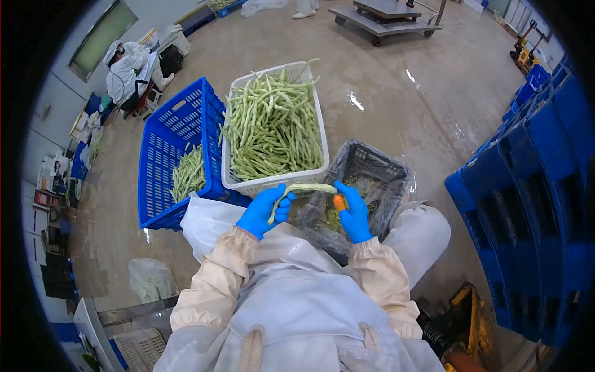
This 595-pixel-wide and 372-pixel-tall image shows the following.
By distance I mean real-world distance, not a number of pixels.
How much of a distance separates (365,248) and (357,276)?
7.9 cm

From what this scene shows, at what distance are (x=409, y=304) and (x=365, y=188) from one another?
56.3 cm

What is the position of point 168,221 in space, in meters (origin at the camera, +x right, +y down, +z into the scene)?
(-0.596, 0.096, 0.622)

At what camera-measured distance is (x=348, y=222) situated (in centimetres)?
40.5

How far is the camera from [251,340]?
170mm

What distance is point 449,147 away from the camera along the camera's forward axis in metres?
0.752

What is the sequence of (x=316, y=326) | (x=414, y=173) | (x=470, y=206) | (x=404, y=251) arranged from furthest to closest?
(x=414, y=173) > (x=470, y=206) > (x=404, y=251) > (x=316, y=326)

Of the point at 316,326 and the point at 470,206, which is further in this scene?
the point at 470,206

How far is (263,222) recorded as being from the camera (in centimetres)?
38.1

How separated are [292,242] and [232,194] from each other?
1.081 feet

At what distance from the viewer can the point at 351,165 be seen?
0.808 metres

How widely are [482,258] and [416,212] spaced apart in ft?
2.096

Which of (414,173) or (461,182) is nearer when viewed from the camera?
(461,182)

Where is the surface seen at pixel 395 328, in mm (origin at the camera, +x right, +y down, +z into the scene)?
(151, 236, 262)

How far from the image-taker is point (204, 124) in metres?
0.592

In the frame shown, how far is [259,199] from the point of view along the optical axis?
1.273 ft

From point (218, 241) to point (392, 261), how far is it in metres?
0.371

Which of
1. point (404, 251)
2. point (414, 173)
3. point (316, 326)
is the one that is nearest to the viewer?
point (316, 326)

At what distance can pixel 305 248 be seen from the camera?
0.533 m

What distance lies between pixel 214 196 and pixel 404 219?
1.950 ft

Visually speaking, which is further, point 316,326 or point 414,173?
point 414,173

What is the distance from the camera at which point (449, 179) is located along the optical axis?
2.305ft

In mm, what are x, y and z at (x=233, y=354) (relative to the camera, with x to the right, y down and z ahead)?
(-90, 178, 148)
